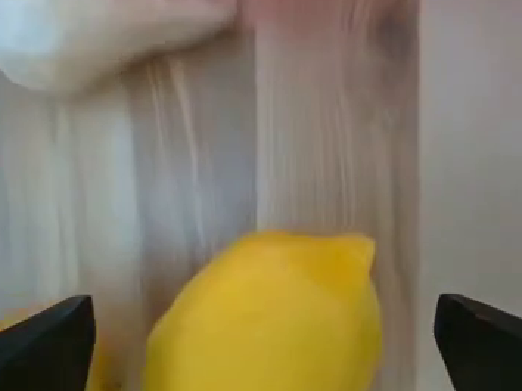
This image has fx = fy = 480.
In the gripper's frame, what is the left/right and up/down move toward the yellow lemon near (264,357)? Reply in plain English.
For a straight-on approach to the yellow lemon near (264,357), shift the end effector 0.001 m left and 0.003 m down.
